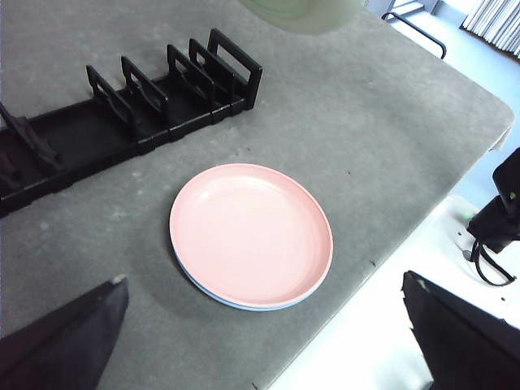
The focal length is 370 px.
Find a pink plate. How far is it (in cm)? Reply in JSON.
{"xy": [252, 236], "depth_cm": 47.4}
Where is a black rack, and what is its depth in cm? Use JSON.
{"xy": [53, 149], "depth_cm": 48.0}
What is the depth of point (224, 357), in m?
0.382
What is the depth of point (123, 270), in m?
0.414
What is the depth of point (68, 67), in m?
0.595
